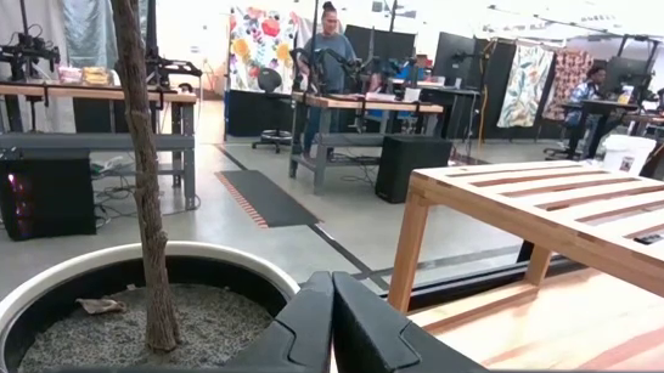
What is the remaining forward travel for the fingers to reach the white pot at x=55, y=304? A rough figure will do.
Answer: 5 inches
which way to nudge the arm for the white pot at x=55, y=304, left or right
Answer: left
